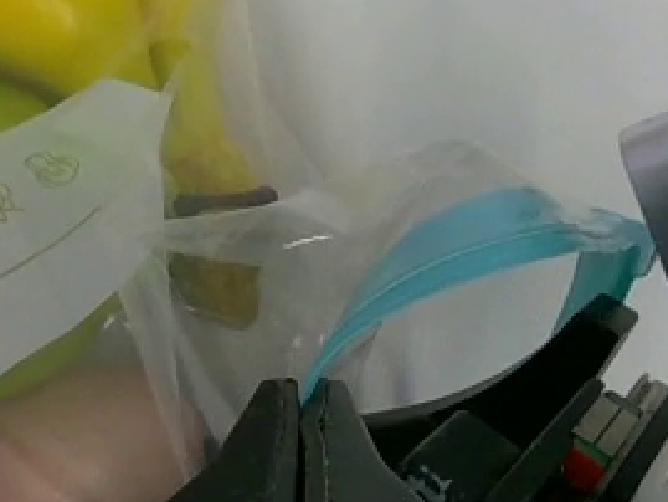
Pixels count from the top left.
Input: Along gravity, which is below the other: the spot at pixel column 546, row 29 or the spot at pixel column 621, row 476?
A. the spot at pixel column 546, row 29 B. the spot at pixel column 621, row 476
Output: A
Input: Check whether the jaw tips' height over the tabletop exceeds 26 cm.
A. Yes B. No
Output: B
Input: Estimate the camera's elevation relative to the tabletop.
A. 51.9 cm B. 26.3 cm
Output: B
